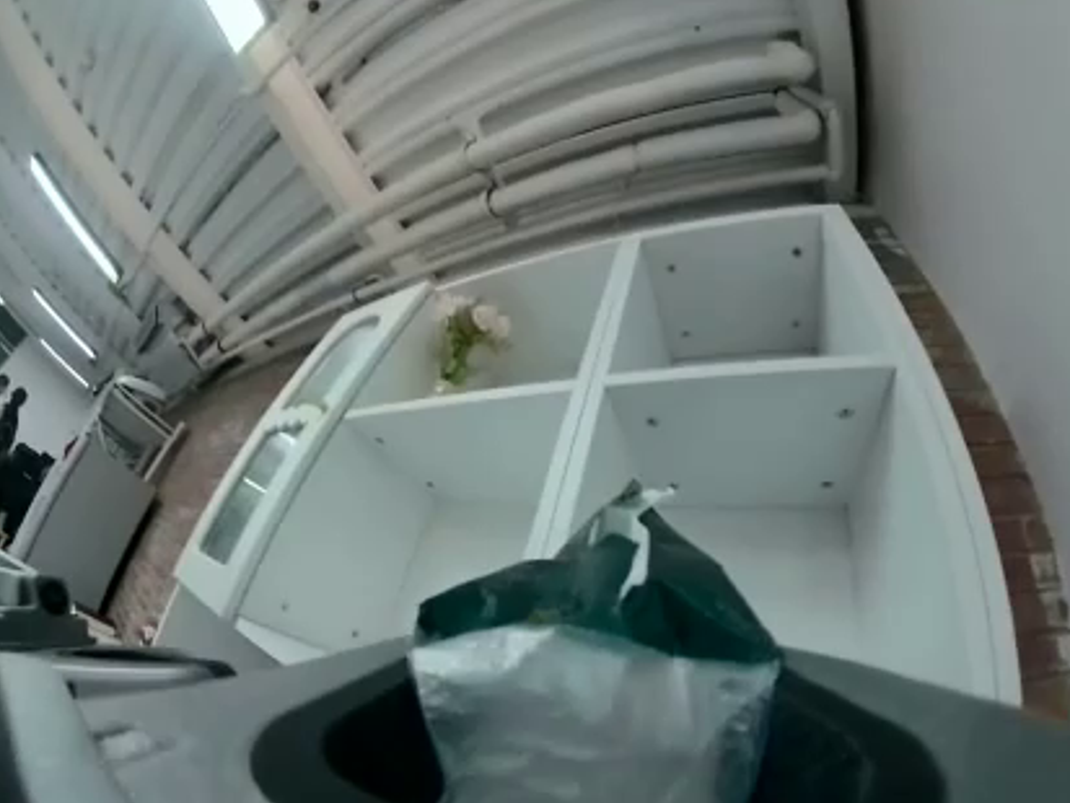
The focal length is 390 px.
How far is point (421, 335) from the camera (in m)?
0.706
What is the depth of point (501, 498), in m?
0.656
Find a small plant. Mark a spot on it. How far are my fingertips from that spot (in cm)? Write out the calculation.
Where the fingertips would meet: at (570, 616), depth: about 10.7 cm
Small plant: at (472, 322), depth: about 67.2 cm
Forward = object depth - fingertip depth = 67.2 - 10.7 = 56.5 cm
Right of the fingertips: about -21.1 cm
Down from the fingertips: about -25.1 cm
Straight-line distance = sqrt(forward^2 + right^2 + down^2) = sqrt(56.5^2 + (-21.1)^2 + (-25.1)^2) = 65.3 cm
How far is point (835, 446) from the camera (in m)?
0.380
